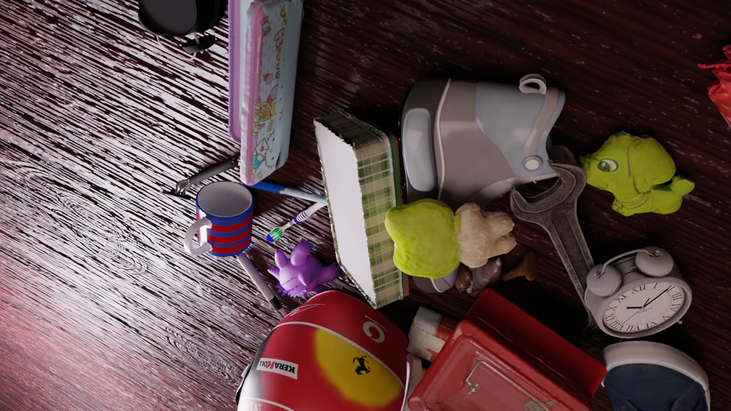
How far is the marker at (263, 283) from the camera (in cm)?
83.0
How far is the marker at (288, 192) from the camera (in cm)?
66.8
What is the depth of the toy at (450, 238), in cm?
48.9
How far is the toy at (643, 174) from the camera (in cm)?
47.5
